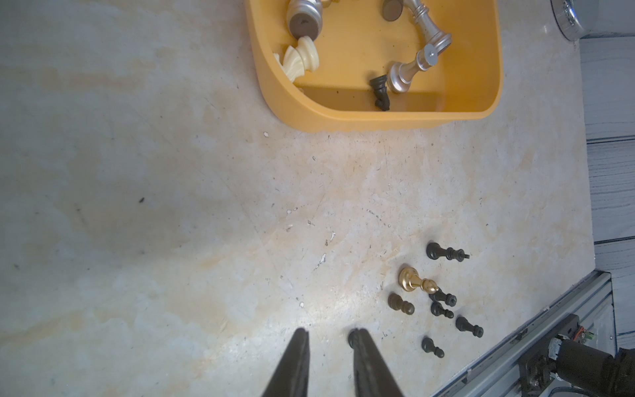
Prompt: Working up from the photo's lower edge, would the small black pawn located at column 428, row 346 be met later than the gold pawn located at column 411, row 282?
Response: No.

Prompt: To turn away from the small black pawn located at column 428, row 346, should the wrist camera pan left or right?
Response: Left.

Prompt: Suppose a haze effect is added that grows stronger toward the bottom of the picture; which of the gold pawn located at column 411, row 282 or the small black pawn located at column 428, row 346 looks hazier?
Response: The small black pawn.

